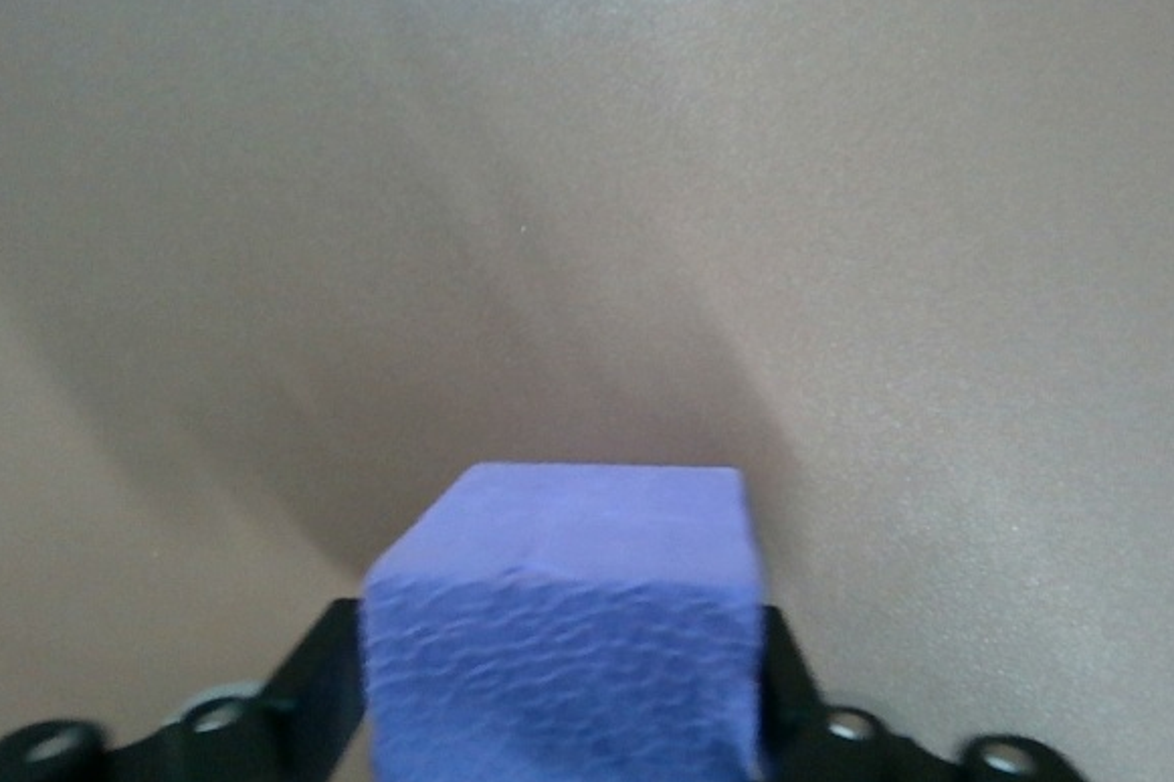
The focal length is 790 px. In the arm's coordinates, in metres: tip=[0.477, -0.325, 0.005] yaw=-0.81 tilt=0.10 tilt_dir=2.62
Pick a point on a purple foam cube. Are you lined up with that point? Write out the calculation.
Purple foam cube: at (562, 643)
Going straight down, the gripper lands at: (557, 656)
Gap right in the picture ≈ 0.009 m
Gap up in the picture ≈ 0.027 m
Picture right, in the arm's axes = (cos(yaw), sin(yaw)) = (cos(-0.81), sin(-0.81)) = (0.689, -0.724)
Picture up, in the arm's axes = (-sin(yaw), cos(yaw)) = (0.724, 0.689)
Move = gap right · picture right + gap up · picture up = 0.009 · (0.689, -0.724) + 0.027 · (0.724, 0.689) = (0.026, 0.012) m
New position = tip + move = (0.477, -0.325) + (0.026, 0.012) = (0.503, -0.313) m
Distance to move = √(0.026² + 0.012²) = 0.029 m
Lined up (within 0.02 m)? 0.029 ≥ 0.02, so no
